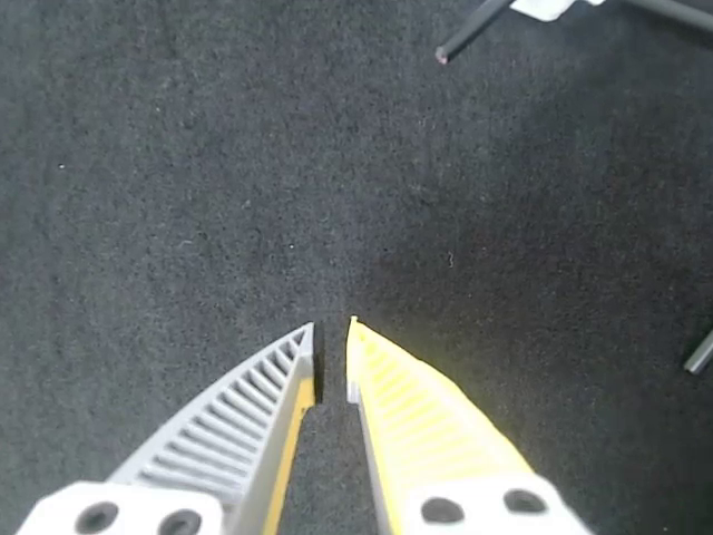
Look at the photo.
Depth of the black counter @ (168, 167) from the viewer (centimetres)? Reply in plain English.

The depth is 15.2 cm.

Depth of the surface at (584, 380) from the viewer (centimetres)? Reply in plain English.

The depth is 14.5 cm.

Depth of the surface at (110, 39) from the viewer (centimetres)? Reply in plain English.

The depth is 15.1 cm.

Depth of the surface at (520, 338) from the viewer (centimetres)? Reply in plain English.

The depth is 14.6 cm.

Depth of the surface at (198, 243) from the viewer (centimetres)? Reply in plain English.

The depth is 15.2 cm.

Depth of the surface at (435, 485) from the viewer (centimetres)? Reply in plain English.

The depth is 7.4 cm.

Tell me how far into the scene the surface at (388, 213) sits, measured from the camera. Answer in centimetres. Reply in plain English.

Roughly 14.7 cm from the viewpoint.

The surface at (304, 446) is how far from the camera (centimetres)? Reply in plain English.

About 15.3 cm from the camera.

